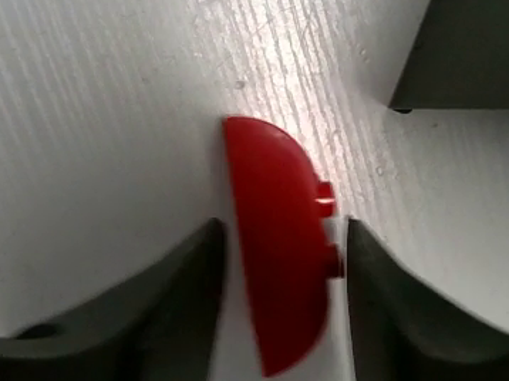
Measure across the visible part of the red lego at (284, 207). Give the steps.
Actual size ≈ 6.5 cm
Opposite edges: (272, 125), (306, 355)
Apparent size = √((306 - 272)² + (355 - 125)²) = 232 px
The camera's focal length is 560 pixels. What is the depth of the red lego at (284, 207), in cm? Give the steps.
Depth = focal length × actual size / apparent size = 560 × 6.5 / 232 = 15.7 cm
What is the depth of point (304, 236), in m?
0.151
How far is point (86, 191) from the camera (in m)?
0.152
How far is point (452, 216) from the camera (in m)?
0.172
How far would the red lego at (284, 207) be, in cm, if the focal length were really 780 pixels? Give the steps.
Depth = focal length × actual size / apparent size = 780 × 6.5 / 232 = 21.9 cm
